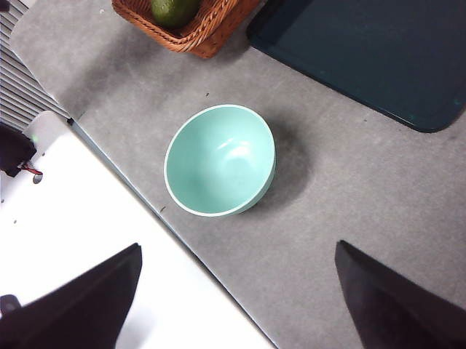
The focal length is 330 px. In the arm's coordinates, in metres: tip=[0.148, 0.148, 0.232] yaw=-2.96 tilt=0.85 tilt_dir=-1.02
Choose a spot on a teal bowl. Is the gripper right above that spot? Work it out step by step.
Teal bowl: pixel (219, 169)
Where the gripper would land: (325, 290)
Offset right in the image: about -0.105 m
Offset up in the image: about 0.134 m
Image right, in the arm's axes = (cos(yaw), sin(yaw)) = (cos(-2.96), sin(-2.96)) = (-0.984, -0.181)
Image up, in the arm's axes = (-sin(yaw), cos(yaw)) = (0.181, -0.984)
Move = offset right * image right + offset up * image up = -0.105 * (-0.984, -0.181) + 0.134 * (0.181, -0.984) = (0.128, -0.113) m
Target = tip + move = (0.148, 0.148) + (0.128, -0.113) = (0.276, 0.035) m
Distance to move = sqrt(0.128^2 + (-0.113)^2) = 0.171 m
Lined up (within 0.02 m)? 0.171 >= 0.02, so no
